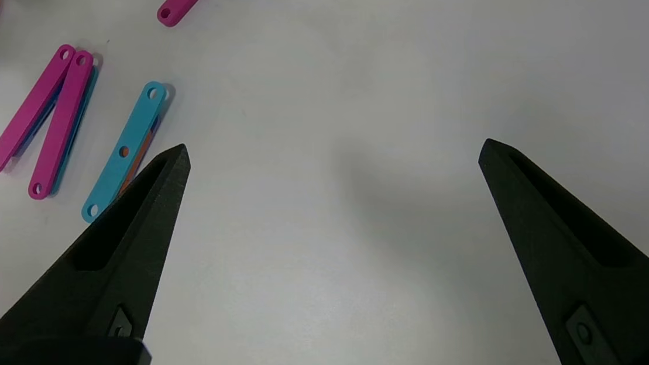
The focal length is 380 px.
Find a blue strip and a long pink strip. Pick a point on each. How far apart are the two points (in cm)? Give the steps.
Blue strip: at (147, 107), depth ≈ 29.2 cm
Long pink strip: at (80, 69), depth ≈ 31.6 cm
Difference across the image ≈ 7.6 cm
Depth difference = 31.6 - 29.2 = 2.4 cm
Total distance = √(difference across the image² + depth difference²) = √(7.6² + 2.4²) = 8.0 cm
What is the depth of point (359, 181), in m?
0.252
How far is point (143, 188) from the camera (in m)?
0.099
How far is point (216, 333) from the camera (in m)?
0.256
